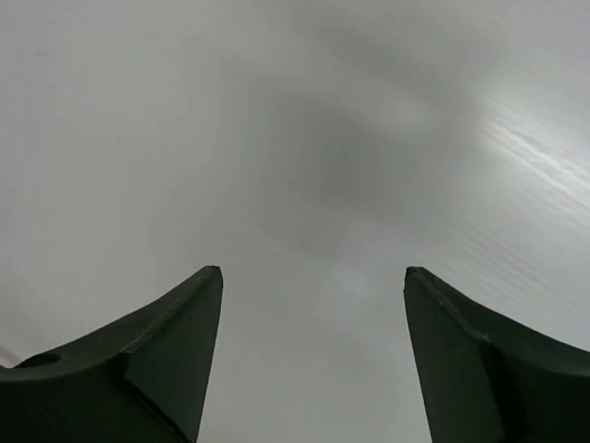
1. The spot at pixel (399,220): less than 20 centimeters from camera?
no
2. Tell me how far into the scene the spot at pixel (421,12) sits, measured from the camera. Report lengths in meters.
About 0.252 meters from the camera.
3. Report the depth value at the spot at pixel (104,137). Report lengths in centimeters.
Its depth is about 34.4 centimeters.
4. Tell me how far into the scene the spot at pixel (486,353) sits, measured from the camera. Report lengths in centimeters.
Looks like 7.7 centimeters.
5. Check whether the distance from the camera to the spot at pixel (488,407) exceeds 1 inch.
yes
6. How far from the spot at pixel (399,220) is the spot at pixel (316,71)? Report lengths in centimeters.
About 11.1 centimeters apart.
